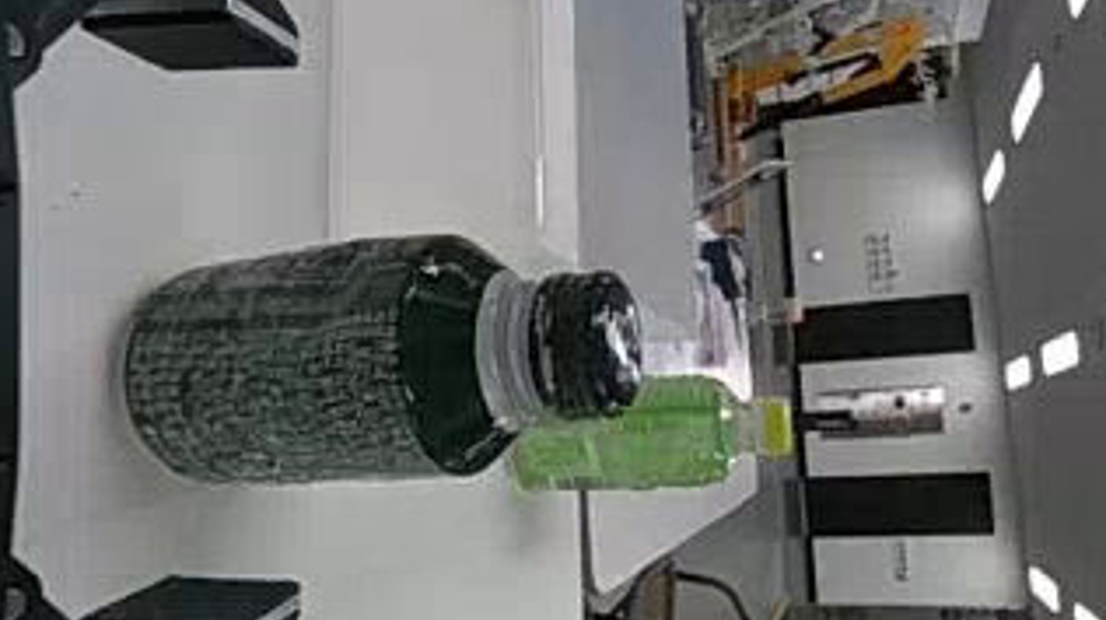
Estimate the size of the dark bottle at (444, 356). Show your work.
Real span ≈ 13.3 cm
Edges: (124, 368), (638, 350)
Apparent span = √((638 − 124)² + (368 − 350)²) = 514 px
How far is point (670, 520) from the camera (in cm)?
107.2
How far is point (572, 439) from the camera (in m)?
0.40
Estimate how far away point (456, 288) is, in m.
0.19
